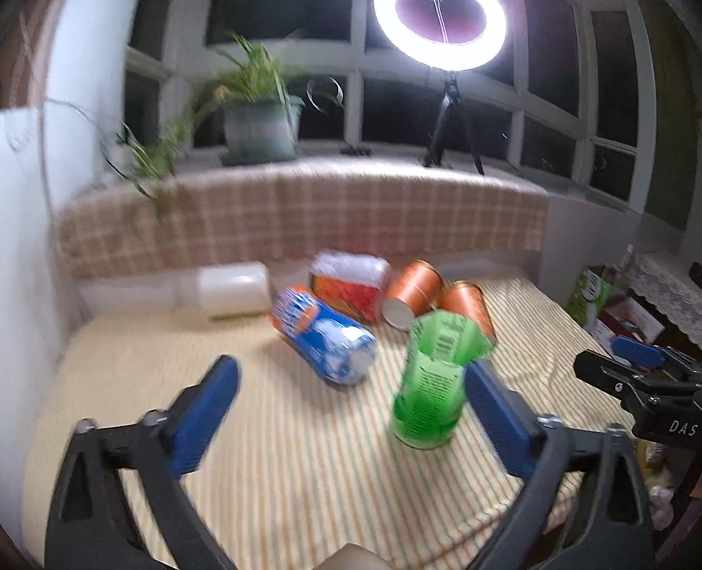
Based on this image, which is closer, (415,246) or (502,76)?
(415,246)

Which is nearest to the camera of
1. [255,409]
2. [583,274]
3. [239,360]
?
[255,409]

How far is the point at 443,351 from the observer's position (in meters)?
0.215

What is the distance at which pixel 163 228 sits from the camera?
0.342 meters

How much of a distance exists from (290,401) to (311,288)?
163 millimetres

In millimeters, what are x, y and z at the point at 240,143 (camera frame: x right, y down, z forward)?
(-186, -240, 407)

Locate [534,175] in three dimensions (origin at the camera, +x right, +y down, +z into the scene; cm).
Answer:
(111.1, -65.8, 134.1)

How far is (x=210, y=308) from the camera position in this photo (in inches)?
14.11

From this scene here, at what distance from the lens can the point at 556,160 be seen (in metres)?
1.345

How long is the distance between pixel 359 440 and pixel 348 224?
29.6cm

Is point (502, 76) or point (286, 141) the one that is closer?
point (286, 141)

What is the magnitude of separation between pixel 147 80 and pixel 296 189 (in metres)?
0.866

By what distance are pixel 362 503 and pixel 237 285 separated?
304mm

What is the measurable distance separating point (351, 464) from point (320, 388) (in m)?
0.097

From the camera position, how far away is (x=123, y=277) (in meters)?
0.358

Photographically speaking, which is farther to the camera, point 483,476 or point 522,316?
point 522,316

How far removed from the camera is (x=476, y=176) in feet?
1.471

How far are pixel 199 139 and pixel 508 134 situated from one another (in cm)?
153.6

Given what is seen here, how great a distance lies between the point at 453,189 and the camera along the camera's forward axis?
16.61 inches

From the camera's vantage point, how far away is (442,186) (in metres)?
0.417

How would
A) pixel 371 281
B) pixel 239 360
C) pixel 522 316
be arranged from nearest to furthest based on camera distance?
pixel 239 360
pixel 371 281
pixel 522 316

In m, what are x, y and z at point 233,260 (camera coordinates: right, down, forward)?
(-0.177, -0.037, 0.397)

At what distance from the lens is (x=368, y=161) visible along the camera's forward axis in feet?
1.619
